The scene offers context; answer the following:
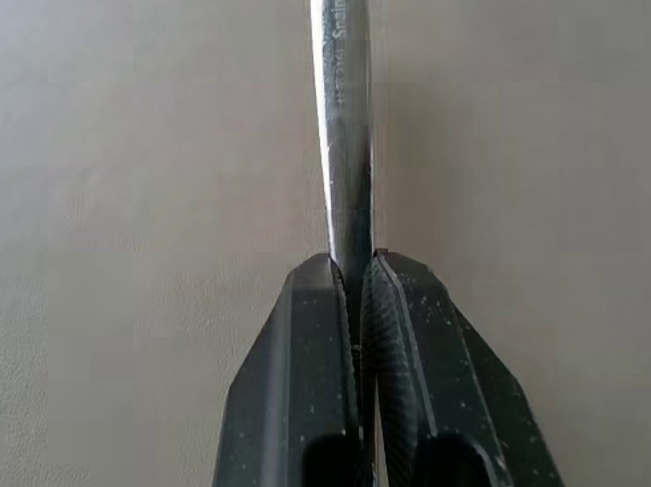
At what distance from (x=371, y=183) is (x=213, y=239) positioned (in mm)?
42

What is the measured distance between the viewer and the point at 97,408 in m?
0.104

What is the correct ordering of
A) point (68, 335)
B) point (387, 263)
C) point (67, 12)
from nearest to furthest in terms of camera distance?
1. point (387, 263)
2. point (68, 335)
3. point (67, 12)

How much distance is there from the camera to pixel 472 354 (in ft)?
0.223

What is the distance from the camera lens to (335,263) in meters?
0.089

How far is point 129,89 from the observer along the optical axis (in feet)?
0.452

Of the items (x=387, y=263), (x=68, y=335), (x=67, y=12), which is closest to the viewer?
(x=387, y=263)

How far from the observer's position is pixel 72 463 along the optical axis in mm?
100

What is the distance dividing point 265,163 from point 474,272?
0.055 meters

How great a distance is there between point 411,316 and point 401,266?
0.056 ft

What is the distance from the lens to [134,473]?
0.099 metres

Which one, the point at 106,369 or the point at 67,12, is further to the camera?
the point at 67,12

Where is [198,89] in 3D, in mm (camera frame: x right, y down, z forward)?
(-34, -41, 137)

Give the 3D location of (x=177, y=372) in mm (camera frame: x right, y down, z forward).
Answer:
(-31, 27, 108)

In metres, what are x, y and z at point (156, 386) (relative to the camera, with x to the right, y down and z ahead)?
(-0.035, 0.029, 0.106)

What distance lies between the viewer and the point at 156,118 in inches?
5.26

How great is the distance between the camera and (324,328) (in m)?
0.068

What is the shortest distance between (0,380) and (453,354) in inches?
3.74

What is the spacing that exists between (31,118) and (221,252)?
6.8 cm

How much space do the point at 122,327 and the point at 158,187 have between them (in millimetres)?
35

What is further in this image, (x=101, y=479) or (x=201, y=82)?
(x=201, y=82)

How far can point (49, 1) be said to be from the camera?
0.498 feet

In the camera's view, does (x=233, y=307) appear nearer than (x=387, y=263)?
No
